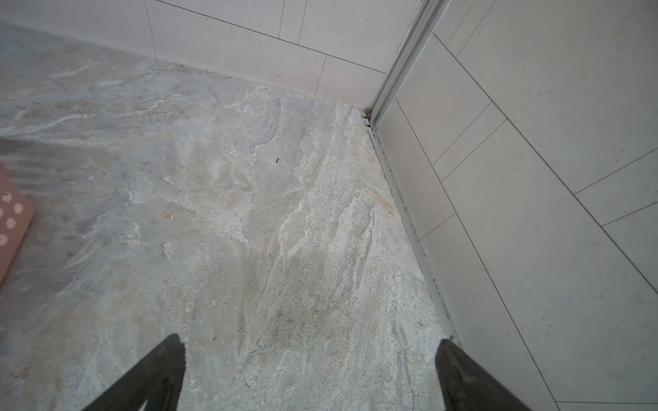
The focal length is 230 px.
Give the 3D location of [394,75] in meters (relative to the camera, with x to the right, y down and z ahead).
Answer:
(0.159, -0.278, 0.493)

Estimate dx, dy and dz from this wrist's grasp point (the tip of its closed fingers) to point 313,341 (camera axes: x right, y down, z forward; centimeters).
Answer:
(-0.6, 7.3, 14.8)

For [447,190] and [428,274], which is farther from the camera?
[447,190]

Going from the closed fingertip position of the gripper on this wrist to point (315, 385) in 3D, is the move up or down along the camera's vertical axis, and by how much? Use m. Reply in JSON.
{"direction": "down", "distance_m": 0.103}

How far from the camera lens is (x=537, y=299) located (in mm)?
259

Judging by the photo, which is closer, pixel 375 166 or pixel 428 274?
pixel 428 274

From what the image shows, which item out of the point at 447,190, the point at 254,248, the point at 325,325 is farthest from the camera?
the point at 447,190

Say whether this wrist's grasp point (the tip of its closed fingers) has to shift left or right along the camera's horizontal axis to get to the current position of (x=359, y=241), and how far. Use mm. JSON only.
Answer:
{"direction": "right", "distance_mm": 57}

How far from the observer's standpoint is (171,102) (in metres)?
0.360

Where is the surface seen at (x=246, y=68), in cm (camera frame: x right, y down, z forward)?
(-14.3, -26.7, 45.1)

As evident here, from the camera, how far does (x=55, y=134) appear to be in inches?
10.76

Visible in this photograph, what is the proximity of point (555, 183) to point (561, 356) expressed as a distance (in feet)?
0.554

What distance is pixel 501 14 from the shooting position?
12.18 inches

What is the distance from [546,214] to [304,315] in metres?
0.286

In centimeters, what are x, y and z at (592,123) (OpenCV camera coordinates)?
(26.7, -8.5, 22.7)

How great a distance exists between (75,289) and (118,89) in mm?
282

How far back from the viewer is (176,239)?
252mm

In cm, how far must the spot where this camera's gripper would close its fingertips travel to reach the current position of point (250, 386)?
15.8

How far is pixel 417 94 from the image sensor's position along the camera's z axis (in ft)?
1.461

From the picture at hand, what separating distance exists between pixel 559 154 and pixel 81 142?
0.546 m

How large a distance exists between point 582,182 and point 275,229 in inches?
13.01

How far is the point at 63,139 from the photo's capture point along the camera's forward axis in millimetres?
273

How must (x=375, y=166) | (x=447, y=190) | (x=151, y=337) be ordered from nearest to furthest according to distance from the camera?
(x=151, y=337), (x=447, y=190), (x=375, y=166)

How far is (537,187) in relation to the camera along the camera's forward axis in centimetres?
26.4

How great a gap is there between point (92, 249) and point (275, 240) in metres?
0.177

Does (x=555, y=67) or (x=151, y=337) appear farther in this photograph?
(x=555, y=67)

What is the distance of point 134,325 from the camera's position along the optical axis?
0.204m
